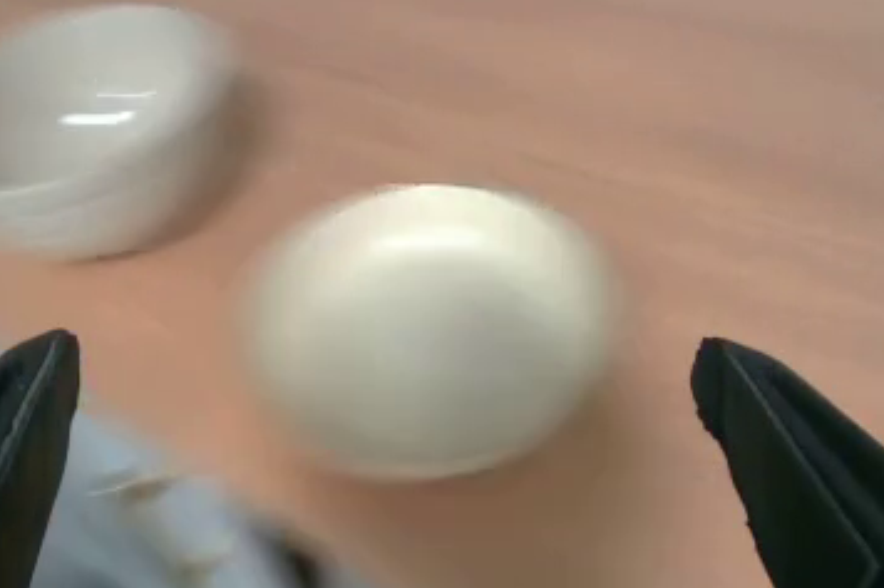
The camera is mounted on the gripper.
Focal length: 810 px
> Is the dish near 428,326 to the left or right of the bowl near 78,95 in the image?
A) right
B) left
A) right
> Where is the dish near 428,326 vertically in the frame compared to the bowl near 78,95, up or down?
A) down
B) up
A) down
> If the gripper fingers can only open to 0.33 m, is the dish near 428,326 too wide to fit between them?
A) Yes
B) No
B) No
